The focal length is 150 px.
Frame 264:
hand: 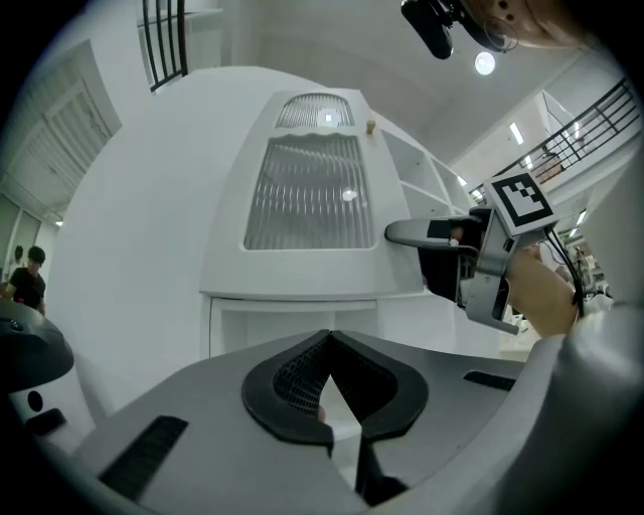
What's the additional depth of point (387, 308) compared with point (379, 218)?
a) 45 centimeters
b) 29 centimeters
b
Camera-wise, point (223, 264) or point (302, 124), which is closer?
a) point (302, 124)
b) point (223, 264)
b
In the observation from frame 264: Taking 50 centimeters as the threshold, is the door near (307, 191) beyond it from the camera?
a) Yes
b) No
b
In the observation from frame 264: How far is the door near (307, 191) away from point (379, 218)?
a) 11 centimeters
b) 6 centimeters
a
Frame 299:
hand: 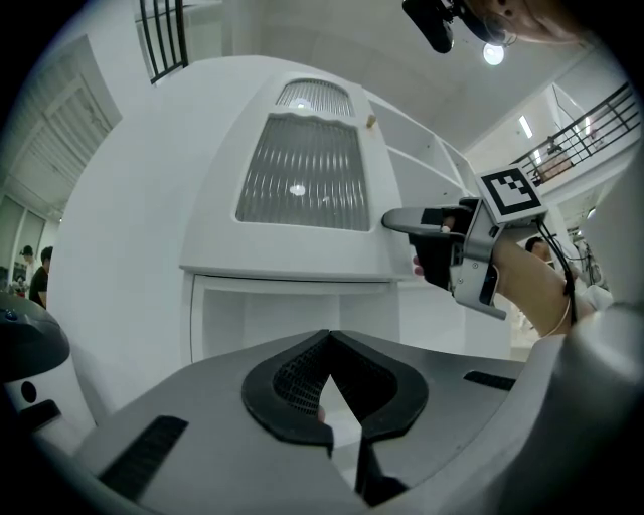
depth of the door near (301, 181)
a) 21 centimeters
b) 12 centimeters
a
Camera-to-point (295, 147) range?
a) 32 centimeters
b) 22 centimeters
b
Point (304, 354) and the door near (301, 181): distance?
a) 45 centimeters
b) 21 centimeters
b
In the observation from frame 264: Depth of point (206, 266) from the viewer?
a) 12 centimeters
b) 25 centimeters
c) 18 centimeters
c
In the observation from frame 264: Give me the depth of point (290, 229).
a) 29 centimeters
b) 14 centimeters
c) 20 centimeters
c
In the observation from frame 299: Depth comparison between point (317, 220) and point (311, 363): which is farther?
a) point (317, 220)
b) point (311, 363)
a
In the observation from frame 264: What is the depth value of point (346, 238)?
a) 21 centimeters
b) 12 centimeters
a
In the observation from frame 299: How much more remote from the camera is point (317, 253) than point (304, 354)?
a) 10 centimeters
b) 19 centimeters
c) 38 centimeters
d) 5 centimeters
a
